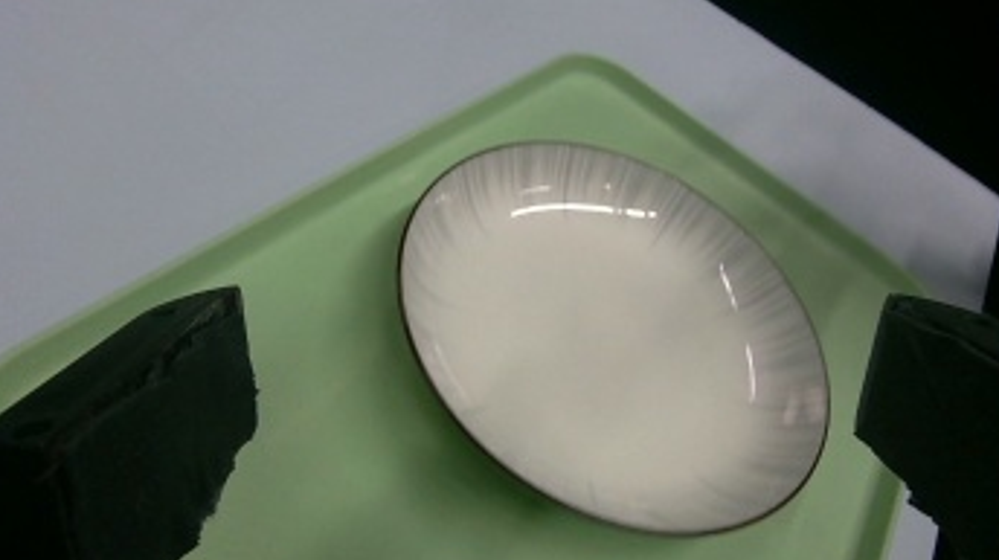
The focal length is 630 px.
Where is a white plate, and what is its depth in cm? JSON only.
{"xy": [614, 338], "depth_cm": 27.6}
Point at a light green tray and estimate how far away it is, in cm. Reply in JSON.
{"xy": [378, 538], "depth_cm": 20.1}
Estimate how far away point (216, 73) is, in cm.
30.6
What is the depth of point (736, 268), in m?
0.297
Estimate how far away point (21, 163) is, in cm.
24.4
